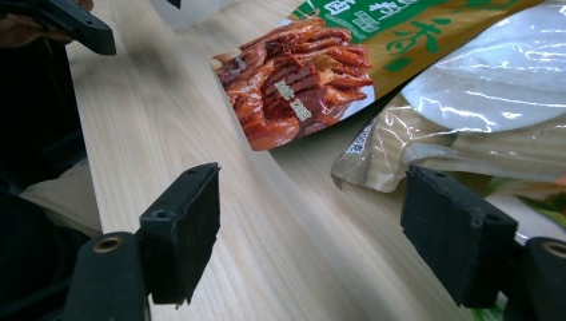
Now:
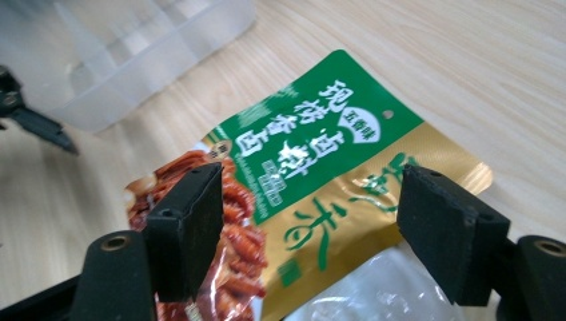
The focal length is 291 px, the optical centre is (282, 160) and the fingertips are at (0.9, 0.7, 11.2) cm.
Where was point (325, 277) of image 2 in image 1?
[439, 53]
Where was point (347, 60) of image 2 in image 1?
out of view
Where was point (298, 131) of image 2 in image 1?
out of view
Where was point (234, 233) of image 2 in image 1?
[334, 50]
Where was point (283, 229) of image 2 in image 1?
[384, 43]
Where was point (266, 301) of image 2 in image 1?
[377, 85]
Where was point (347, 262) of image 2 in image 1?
[459, 42]
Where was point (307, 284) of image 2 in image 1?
[422, 62]
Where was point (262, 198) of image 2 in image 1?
[358, 31]
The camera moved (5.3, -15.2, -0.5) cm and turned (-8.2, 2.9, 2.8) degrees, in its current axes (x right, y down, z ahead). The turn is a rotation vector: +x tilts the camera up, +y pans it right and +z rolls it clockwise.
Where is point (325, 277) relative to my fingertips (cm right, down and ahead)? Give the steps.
In image 1: (439, 53)
Lens distortion: small
With the camera's turn undone = (439, 53) rotated by (8.2, -2.9, -2.8) degrees = (424, -1)
Disparity in y = -1 - 277 = -278 px
Pixels from centre = -1 - 160 = -161 px
Depth = (focal length * move down - pixels from centre * move ahead) / disparity = (291 * (-15.2) - (-161) * (-0.5)) / (-278) = (-4423.2 - 80.5) / (-278) = -4503.7 / (-278) = 16.2 cm
Right of the camera = (x - centre x) * depth / focal length = (325 - 282) * 16.2 / 291 = 2.4 cm
Down from the camera = (y - centre y) * depth / focal length = (277 - 160) * 16.2 / 291 = 6.5 cm
From the fingertips = (right, down, depth) - fingertips = (2.4, 6.5, 16.2) - (0.9, 0.7, 11.2) = (1.5, 5.8, 5.0) cm
Between the fingers? no
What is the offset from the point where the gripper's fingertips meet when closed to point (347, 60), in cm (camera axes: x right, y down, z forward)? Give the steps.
In image 1: out of view, so can't triangulate
Depth by eye ~ 24.4 cm
Right of the camera = (x - centre x) * depth / focal length = (347 - 282) * 24.4 / 291 = 5.5 cm
Down from the camera = (y - centre y) * depth / focal length = (60 - 160) * 24.4 / 291 = -8.4 cm
From the fingertips = (right, down, depth) - fingertips = (5.5, -8.4, 24.4) - (0.9, 0.7, 11.2) = (4.6, -9.1, 13.2) cm
Between the fingers? no
